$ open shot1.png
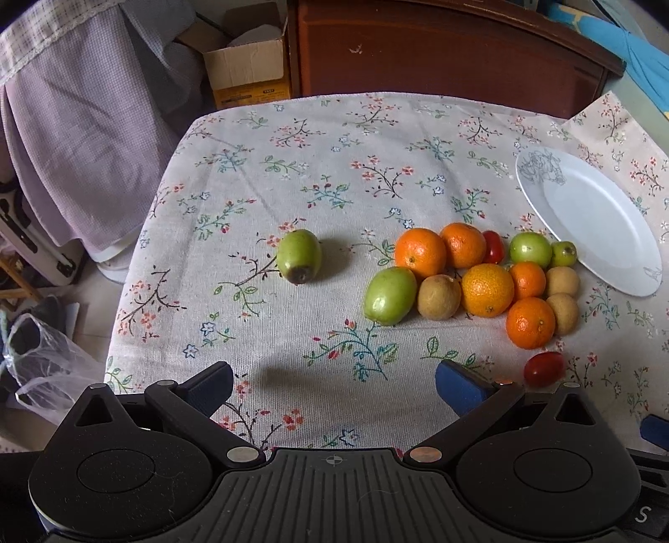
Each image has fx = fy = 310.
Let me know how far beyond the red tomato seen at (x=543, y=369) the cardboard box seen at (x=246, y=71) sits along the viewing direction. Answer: The cardboard box seen at (x=246, y=71) is farther from the camera than the red tomato seen at (x=543, y=369) by 9.2 in.
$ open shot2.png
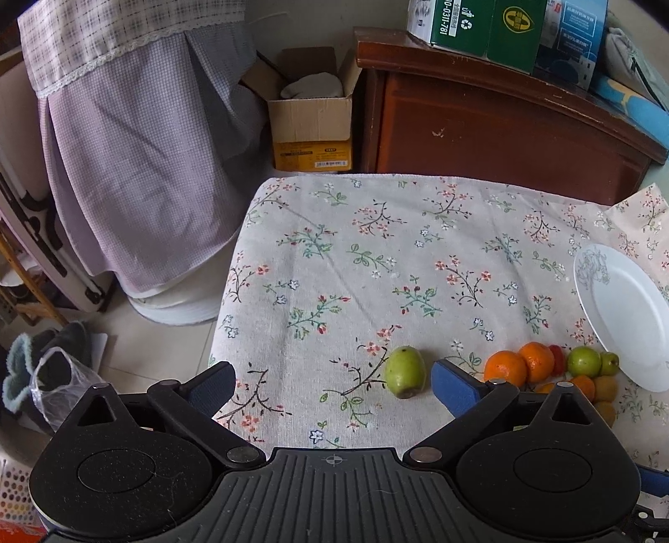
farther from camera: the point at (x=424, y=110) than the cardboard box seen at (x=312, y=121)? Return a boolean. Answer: false
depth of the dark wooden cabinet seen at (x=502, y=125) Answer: Relative to the camera, the dark wooden cabinet seen at (x=502, y=125) sits at a depth of 11.3 in.
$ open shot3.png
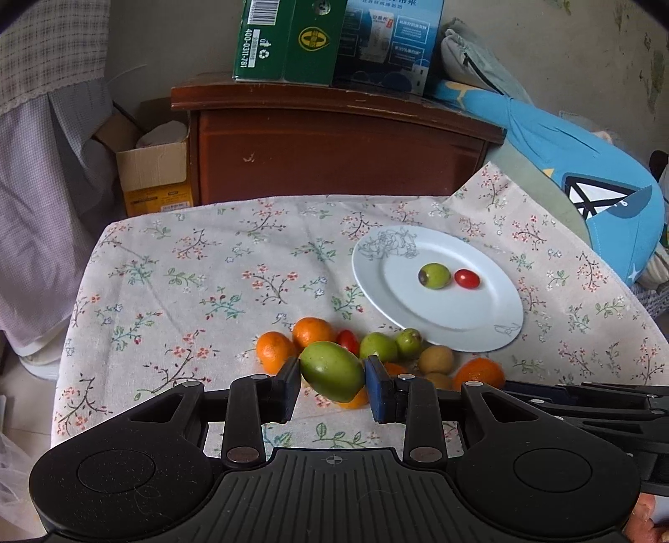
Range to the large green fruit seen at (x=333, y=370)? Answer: The camera depth at the large green fruit seen at (x=333, y=370) is 5.5 in.
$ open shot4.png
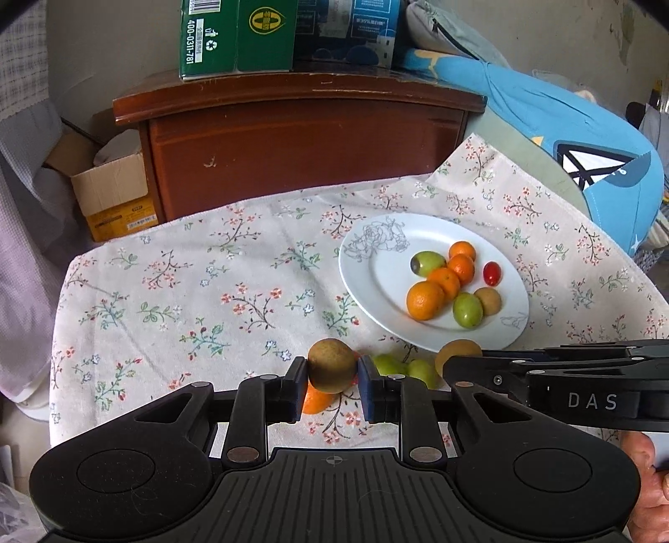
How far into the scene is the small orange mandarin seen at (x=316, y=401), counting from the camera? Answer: The distance from the camera to the small orange mandarin seen at (x=316, y=401) is 7.6 in.
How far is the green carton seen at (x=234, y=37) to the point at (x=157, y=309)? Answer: A string stretched from the green carton seen at (x=234, y=37) to the point at (x=157, y=309) would measure 10.6 in.
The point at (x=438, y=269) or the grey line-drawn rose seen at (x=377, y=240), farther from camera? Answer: Of the pair the point at (x=438, y=269) and the grey line-drawn rose seen at (x=377, y=240), the one farther out is the grey line-drawn rose seen at (x=377, y=240).
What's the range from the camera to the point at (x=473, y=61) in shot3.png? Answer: The camera is separated from the point at (x=473, y=61) in shot3.png by 16.3 in.
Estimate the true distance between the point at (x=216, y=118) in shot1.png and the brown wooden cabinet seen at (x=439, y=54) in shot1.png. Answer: The 3D distance between the point at (x=216, y=118) in shot1.png and the brown wooden cabinet seen at (x=439, y=54) in shot1.png comes to 10.7 in.
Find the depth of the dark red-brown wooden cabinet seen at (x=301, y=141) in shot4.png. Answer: Relative to the camera, the dark red-brown wooden cabinet seen at (x=301, y=141) in shot4.png sits at a depth of 13.4 in.
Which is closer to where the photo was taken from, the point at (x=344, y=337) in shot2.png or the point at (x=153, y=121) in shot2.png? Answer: Looking at the point at (x=344, y=337) in shot2.png and the point at (x=153, y=121) in shot2.png, what sits nearer the lens is the point at (x=344, y=337) in shot2.png.
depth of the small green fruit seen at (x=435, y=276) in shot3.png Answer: The depth of the small green fruit seen at (x=435, y=276) in shot3.png is 12.4 in.
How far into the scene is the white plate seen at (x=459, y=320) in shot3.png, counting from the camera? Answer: The camera sees the white plate seen at (x=459, y=320) in shot3.png at a depth of 11.7 in.
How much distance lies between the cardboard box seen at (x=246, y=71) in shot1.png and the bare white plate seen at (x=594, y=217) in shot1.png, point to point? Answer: The distance of the cardboard box seen at (x=246, y=71) in shot1.png from the bare white plate seen at (x=594, y=217) in shot1.png is about 19.8 in.
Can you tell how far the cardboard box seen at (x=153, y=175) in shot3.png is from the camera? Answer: The cardboard box seen at (x=153, y=175) in shot3.png sits 16.7 in from the camera.
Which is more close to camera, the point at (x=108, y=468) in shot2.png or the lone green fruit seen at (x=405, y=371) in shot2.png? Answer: When the point at (x=108, y=468) in shot2.png and the lone green fruit seen at (x=405, y=371) in shot2.png are compared by distance to the camera, the closer is the point at (x=108, y=468) in shot2.png.
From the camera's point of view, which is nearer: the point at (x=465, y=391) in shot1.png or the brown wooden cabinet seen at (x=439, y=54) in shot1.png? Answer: In the comparison between the point at (x=465, y=391) in shot1.png and the brown wooden cabinet seen at (x=439, y=54) in shot1.png, the closer to the camera is the point at (x=465, y=391) in shot1.png.
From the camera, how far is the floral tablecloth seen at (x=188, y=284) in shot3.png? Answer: As far as I can tell, the floral tablecloth seen at (x=188, y=284) in shot3.png is 11.1 in from the camera.
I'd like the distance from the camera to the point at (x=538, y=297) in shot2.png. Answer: The range from the camera to the point at (x=538, y=297) in shot2.png is 10.2 in.
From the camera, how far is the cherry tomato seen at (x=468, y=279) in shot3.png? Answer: The cherry tomato seen at (x=468, y=279) in shot3.png sits 13.0 in from the camera.
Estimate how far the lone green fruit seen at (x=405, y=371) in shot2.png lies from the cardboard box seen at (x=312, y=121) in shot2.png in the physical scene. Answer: The distance of the cardboard box seen at (x=312, y=121) in shot2.png from the lone green fruit seen at (x=405, y=371) in shot2.png is about 15.2 in.
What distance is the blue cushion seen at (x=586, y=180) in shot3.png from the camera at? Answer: The blue cushion seen at (x=586, y=180) in shot3.png sits 11.8 in from the camera.
